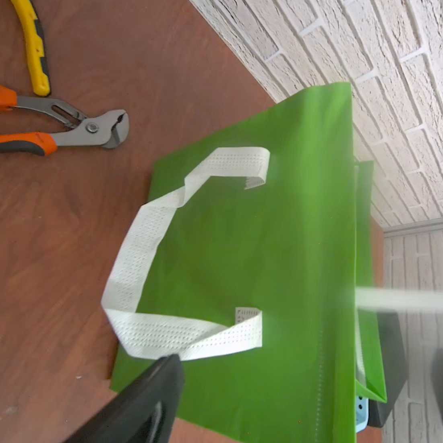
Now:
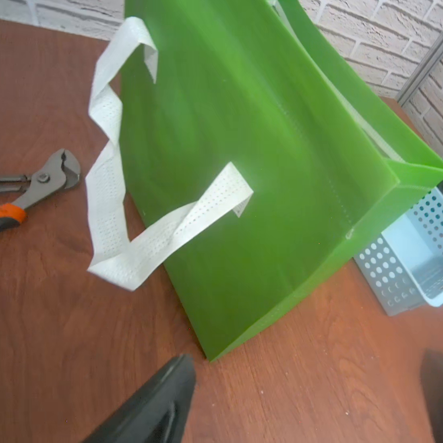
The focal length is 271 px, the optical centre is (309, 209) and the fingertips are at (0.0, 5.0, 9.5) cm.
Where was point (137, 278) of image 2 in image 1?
[140, 351]
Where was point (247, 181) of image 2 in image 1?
[262, 336]
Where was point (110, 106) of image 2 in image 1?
[204, 181]
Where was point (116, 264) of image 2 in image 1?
[129, 322]
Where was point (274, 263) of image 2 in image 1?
[237, 403]
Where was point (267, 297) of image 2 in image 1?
[213, 417]
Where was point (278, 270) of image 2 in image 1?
[237, 410]
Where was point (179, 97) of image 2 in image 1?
[256, 222]
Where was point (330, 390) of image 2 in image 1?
out of view
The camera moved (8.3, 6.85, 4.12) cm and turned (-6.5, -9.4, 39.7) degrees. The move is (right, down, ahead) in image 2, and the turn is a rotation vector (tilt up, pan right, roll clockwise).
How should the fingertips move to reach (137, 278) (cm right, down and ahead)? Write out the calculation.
In image 1: (140, 351)
Lens distortion: small
Corrected for the turn = (140, 351) rotated by (6.5, 9.4, -39.7) degrees = (304, 361)
Disparity in x = 304 - 137 = 167 px
Pixels from centre = 304 - 309 = -5 px
Depth = (focal length * move right - pixels from centre * move ahead) / disparity = (271 * 8.3 - (-5) * 4.12) / 167 = (2249.3 - (-20.6)) / 167 = 2269.9 / 167 = 13.6 cm
Right of the camera ~ -8.6 cm
Down from the camera ~ 3.2 cm
Offset = (right, down, depth) - fingertips = (-8.6, 3.2, 13.6) - (0.0, 5.0, 9.5) = (-8.6, -1.8, 4.1) cm
Between the fingers? no
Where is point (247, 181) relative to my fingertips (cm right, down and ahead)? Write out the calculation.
In image 1: (262, 336)
Lens distortion: small
Corrected for the turn = (262, 336) rotated by (6.5, 9.4, -39.7) degrees = (383, 290)
Disparity in x = 383 - 247 = 136 px
Pixels from centre = 383 - 309 = 74 px
Depth = (focal length * move right - pixels from centre * move ahead) / disparity = (271 * 8.3 - 74 * 4.12) / 136 = (2249.3 - 304.88) / 136 = 1944.42 / 136 = 14.3 cm
Right of the camera = (x - centre x) * depth / focal length = (247 - 309) * 14.3 / 271 = -3.3 cm
Down from the camera = (y - centre y) * depth / focal length = (181 - 209) * 14.3 / 271 = -1.5 cm
Offset = (right, down, depth) - fingertips = (-3.3, -1.5, 14.3) - (0.0, 5.0, 9.5) = (-3.3, -6.5, 4.8) cm
Between the fingers? no
